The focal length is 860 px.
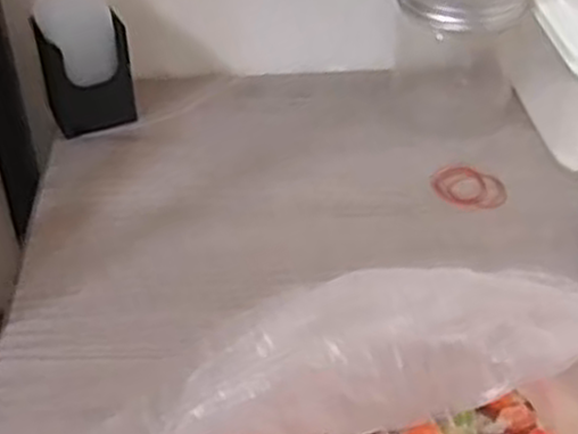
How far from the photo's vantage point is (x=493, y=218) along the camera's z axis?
1.850 ft

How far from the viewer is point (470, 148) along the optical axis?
63.1cm

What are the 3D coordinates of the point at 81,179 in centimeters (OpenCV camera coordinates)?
(-14.8, -2.7, 60.9)

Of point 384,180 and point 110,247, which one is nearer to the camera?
point 110,247

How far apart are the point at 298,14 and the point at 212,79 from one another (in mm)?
89

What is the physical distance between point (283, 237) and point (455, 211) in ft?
0.383

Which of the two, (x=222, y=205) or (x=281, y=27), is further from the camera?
(x=281, y=27)

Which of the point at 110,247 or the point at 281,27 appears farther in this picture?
the point at 281,27

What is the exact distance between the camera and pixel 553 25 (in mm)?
587

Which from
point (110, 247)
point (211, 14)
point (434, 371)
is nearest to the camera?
point (434, 371)

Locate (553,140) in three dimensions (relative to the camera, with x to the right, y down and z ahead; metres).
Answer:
(0.188, -0.054, 0.623)

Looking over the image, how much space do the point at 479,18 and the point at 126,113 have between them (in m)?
0.270

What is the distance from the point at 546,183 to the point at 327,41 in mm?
222

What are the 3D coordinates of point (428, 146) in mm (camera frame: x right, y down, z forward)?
(102, -52, 635)

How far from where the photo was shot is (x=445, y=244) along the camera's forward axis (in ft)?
1.806

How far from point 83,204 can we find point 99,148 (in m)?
0.072

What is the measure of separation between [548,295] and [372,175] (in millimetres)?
273

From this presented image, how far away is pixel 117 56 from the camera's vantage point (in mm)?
640

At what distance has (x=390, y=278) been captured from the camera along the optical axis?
1.161 feet

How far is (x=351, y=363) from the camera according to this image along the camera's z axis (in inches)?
11.88

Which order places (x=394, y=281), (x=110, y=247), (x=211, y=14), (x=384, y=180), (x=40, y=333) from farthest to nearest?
1. (x=211, y=14)
2. (x=384, y=180)
3. (x=110, y=247)
4. (x=40, y=333)
5. (x=394, y=281)

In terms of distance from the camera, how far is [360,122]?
2.157ft

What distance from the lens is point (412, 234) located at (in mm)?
559
